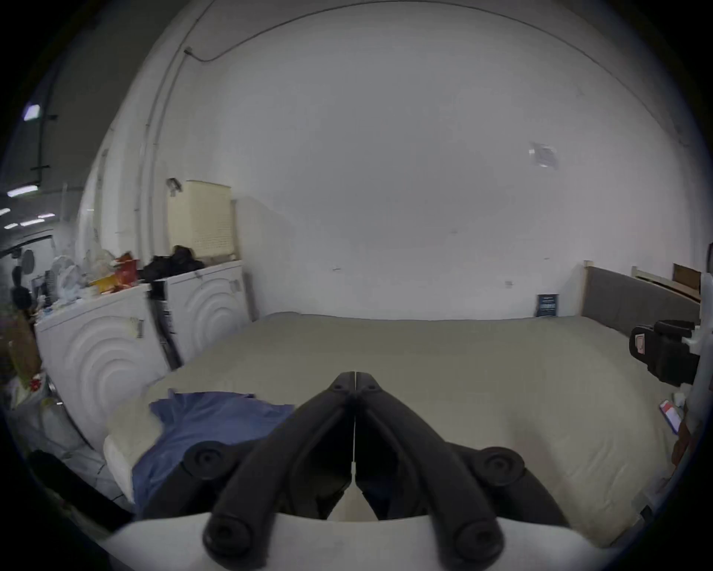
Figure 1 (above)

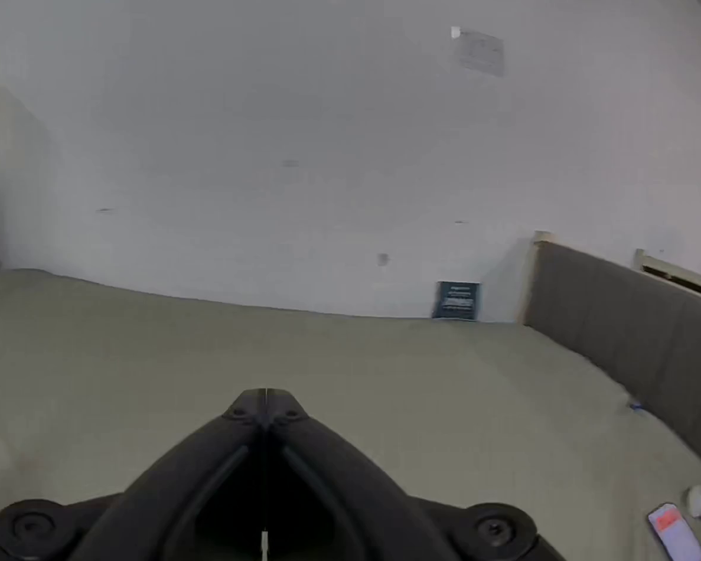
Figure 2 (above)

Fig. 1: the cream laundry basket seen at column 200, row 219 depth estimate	89.3 cm.
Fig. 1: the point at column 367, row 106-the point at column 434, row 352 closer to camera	The point at column 434, row 352.
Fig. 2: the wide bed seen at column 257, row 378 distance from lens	66.9 cm.
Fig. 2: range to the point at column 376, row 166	105.1 cm.
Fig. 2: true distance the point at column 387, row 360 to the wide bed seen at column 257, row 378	33.4 cm.
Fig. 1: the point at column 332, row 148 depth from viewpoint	104.6 cm.
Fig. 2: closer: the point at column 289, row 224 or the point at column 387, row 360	The point at column 387, row 360.
